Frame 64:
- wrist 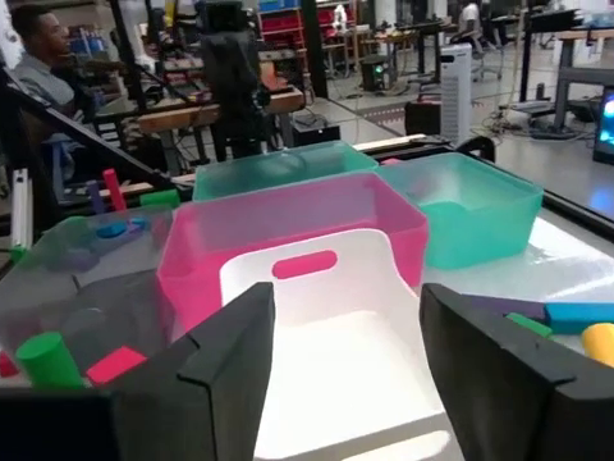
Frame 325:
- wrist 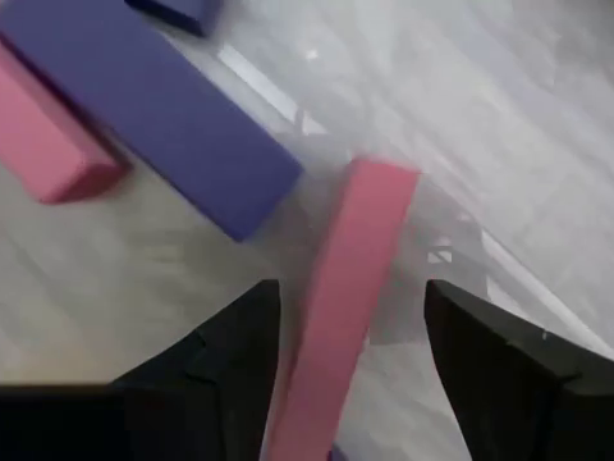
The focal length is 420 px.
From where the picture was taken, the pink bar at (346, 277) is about 102 millimeters away.
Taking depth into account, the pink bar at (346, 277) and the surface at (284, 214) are 30 millimeters apart.
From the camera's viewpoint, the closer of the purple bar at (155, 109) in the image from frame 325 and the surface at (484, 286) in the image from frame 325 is the purple bar at (155, 109) in the image from frame 325.
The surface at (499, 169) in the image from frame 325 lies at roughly 124 millimeters from the camera.
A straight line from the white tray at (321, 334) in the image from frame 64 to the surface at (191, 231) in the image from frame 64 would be 239 millimeters long.
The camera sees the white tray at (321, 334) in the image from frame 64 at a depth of 364 millimeters.
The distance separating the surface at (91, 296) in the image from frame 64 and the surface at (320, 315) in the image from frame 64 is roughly 192 millimeters.
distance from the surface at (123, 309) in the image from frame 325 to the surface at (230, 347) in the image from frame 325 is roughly 64 millimeters
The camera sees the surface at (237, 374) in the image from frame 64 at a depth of 73 millimeters.
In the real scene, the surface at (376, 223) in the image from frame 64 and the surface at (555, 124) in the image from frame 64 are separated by 3835 millimeters, point to point.
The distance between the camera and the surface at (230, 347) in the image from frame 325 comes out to 71 millimeters.
